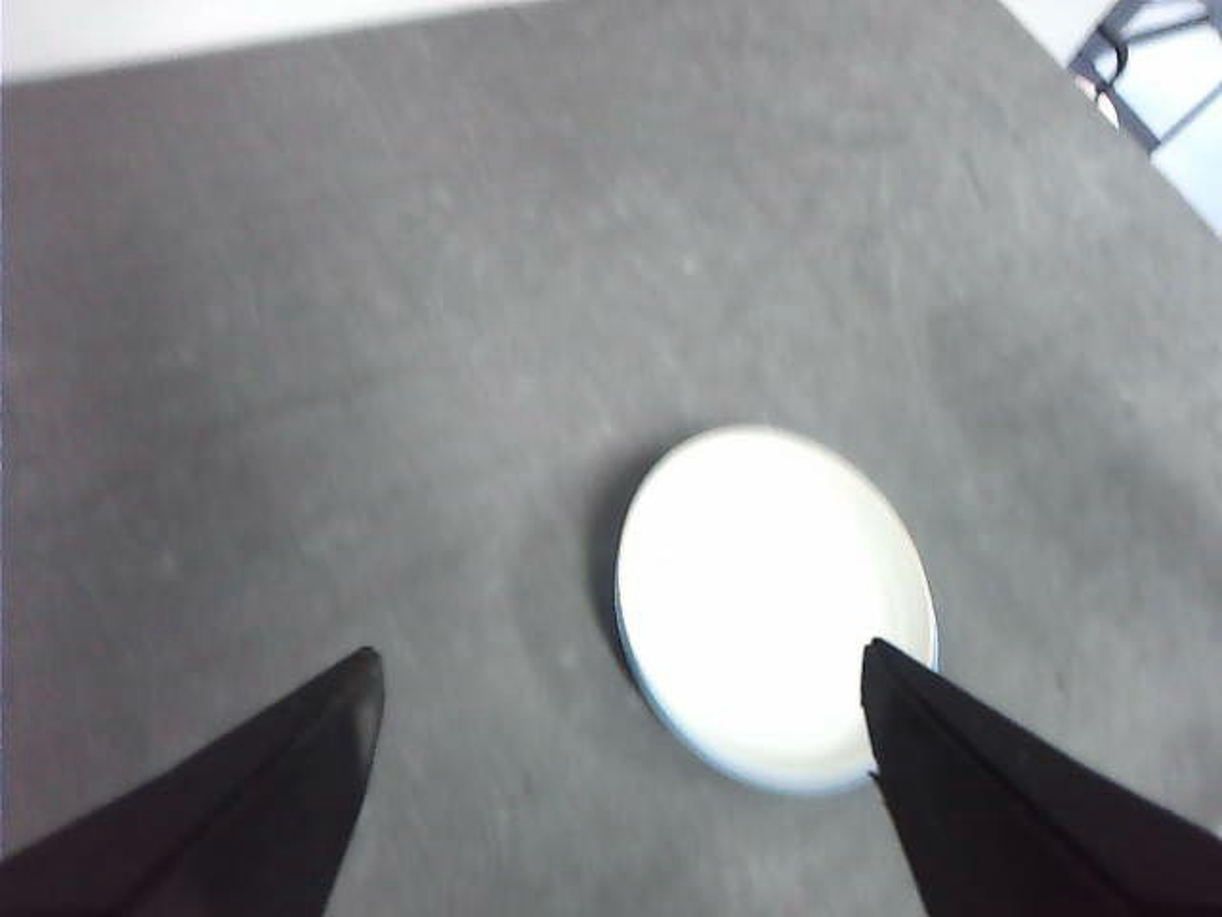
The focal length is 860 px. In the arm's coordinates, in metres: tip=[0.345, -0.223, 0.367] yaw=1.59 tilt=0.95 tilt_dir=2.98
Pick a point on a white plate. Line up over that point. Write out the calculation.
White plate: at (774, 602)
Spot straight below the gripper: (447, 907)
Offset right in the picture ≈ 0.176 m
Offset up in the picture ≈ 0.165 m
Picture right, in the arm's axes = (cos(yaw), sin(yaw)) = (cos(1.59), sin(1.59)) = (-0.019, 1.000)
Picture up, in the arm's axes = (-sin(yaw), cos(yaw)) = (-1.000, -0.019)
Move = offset right * picture right + offset up * picture up = 0.176 * (-0.019, 1.000) + 0.165 * (-1.000, -0.019) = (-0.168, 0.173) m
Target = tip + move = (0.345, -0.223) + (-0.168, 0.173) = (0.177, -0.050) m
Distance to move = sqrt((-0.168)^2 + 0.173^2) = 0.241 m
Lined up before the move (within 0.02 m)? 0.241 >= 0.02, so no
